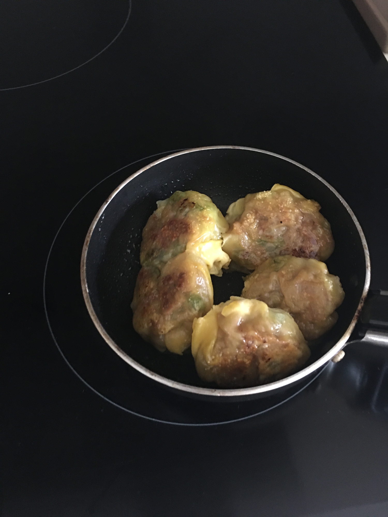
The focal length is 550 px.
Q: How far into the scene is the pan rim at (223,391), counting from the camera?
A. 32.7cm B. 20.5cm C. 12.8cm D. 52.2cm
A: A.
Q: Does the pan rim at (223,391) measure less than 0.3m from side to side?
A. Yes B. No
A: A.
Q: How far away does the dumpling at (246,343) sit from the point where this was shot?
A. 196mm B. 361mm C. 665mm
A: B.
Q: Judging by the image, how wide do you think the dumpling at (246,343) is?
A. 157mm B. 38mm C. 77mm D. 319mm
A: C.
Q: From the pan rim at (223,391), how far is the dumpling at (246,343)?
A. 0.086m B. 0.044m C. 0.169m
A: B.
